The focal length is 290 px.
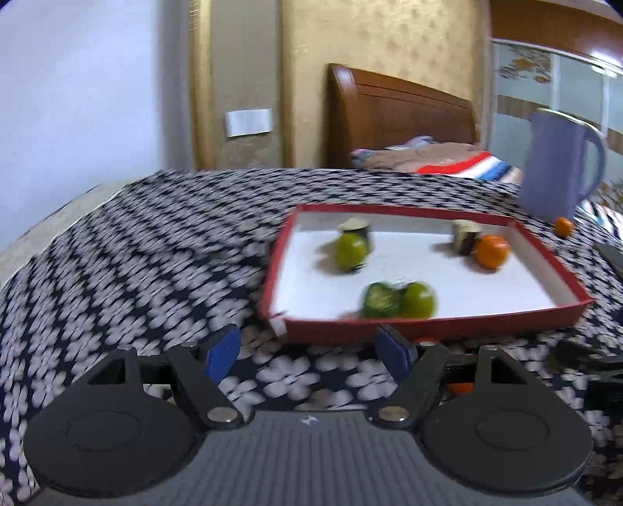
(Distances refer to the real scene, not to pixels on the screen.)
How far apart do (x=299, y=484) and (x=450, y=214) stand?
0.37 meters

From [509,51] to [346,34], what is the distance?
2.77m

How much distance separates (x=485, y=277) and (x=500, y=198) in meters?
0.38

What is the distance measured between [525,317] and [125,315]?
35.4 cm

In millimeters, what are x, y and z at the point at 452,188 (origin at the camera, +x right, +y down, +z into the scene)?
(310, -150, 559)

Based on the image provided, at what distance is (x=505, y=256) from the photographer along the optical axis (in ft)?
0.91

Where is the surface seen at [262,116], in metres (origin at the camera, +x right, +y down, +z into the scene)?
(-0.168, -0.521, 0.969)

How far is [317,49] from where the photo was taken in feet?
3.37

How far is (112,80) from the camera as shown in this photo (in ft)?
2.08

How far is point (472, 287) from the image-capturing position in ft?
0.88

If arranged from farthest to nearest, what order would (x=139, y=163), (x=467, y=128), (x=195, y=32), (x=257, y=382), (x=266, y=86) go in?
(x=467, y=128)
(x=266, y=86)
(x=139, y=163)
(x=195, y=32)
(x=257, y=382)

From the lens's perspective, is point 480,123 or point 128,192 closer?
point 128,192

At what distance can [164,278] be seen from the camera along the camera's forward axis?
0.28 m

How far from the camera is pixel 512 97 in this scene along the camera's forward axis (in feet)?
7.80

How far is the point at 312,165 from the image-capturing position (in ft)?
4.15

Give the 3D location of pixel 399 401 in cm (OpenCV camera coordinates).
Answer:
(2.3, 3.6, 6.5)

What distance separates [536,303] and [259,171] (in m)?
0.59

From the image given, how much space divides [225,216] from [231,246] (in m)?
0.12

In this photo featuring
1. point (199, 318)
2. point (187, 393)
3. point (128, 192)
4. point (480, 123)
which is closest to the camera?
point (187, 393)

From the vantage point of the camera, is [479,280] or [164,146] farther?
[164,146]

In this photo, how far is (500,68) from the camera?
2323mm

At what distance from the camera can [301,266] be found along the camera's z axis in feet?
0.97

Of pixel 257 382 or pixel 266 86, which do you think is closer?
pixel 257 382
